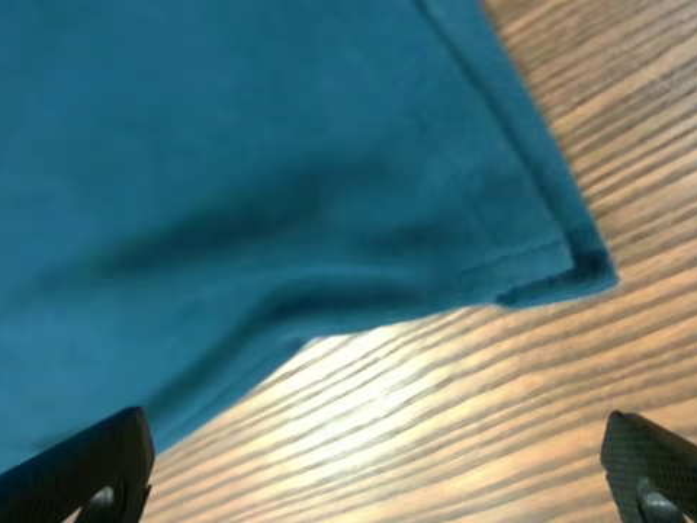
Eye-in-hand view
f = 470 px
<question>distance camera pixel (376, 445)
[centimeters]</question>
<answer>The depth is 18.7 centimeters.</answer>
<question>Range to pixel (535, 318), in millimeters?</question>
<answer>Roughly 145 millimeters.</answer>
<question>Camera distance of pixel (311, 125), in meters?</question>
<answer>Roughly 0.132 meters from the viewpoint.</answer>
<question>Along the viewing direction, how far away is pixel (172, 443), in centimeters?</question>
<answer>21.1 centimeters from the camera.</answer>
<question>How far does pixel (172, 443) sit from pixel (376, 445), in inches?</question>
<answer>roughly 3.6 inches</answer>
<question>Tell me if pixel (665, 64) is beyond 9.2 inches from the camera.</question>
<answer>no</answer>
